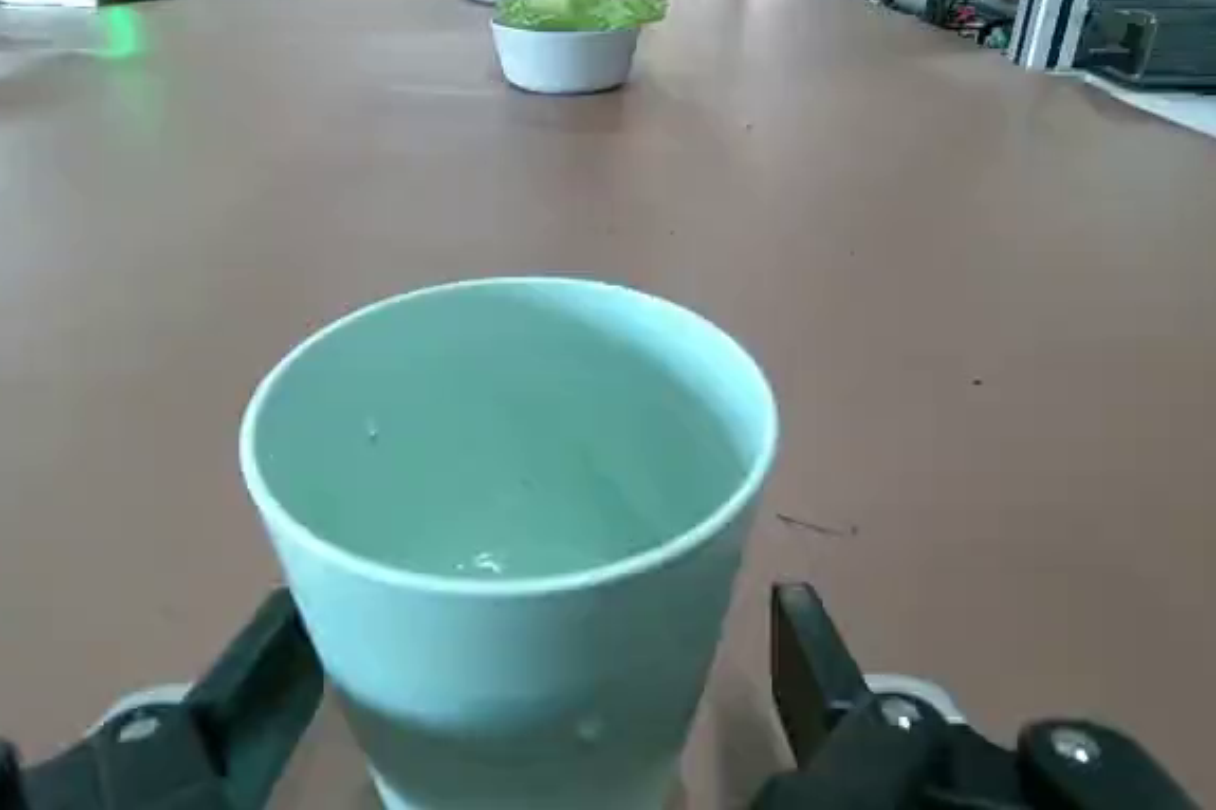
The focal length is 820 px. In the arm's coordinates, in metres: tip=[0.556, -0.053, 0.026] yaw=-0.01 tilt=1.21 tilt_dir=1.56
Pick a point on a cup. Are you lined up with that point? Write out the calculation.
Cup: pixel (510, 514)
Where the gripper would land, going straight down: (554, 694)
Gap right in the image: about -0.009 m
Gap up in the image: about 0.015 m
Image right, in the arm's axes = (cos(yaw), sin(yaw)) = (cos(-0.01), sin(-0.01)) = (1.000, -0.010)
Image up, in the arm's axes = (-sin(yaw), cos(yaw)) = (0.010, 1.000)
Move = gap right * image right + gap up * image up = -0.009 * (1.000, -0.010) + 0.015 * (0.010, 1.000) = (-0.009, 0.015) m
Goal = tip + move = (0.556, -0.053) + (-0.009, 0.015) = (0.547, -0.038) m
Length of the move = sqrt((-0.009)^2 + 0.015^2) = 0.017 m
Lined up (within 0.02 m)? 0.017 < 0.02, so yes
